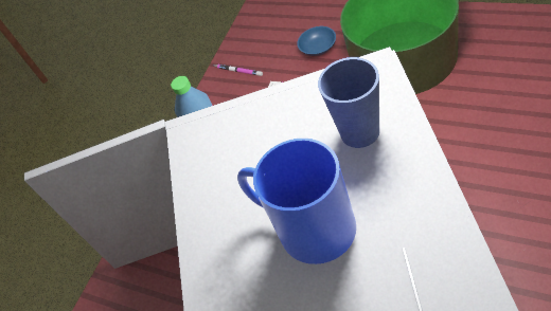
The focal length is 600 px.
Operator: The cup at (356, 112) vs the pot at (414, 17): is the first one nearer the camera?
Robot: yes
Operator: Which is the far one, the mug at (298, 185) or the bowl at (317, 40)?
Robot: the bowl
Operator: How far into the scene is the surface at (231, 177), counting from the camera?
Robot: 0.730 meters
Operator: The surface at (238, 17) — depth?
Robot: 1.363 meters
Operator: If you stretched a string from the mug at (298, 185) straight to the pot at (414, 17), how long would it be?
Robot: 0.668 meters
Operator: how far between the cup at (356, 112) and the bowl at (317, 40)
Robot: 0.627 meters
